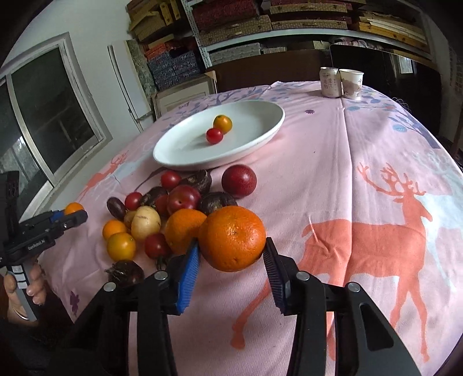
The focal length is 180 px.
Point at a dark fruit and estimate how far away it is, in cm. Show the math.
Location: (238, 178)
Opposite edges: (225, 171), (253, 190)
Size in pixels = √((253 − 225)² + (190 − 171)²) = 34 px
Physical size ≈ 3.8 cm
Depth = focal length × physical size ÷ size in pixels = 180 × 3.8 ÷ 34 = 20.1 cm
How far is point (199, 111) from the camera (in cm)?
56.0
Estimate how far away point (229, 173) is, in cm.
19.3
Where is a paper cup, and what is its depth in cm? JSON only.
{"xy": [352, 79], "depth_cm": 31.5}
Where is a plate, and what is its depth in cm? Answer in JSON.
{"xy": [184, 149], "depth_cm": 33.9}
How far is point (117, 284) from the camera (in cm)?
12.8
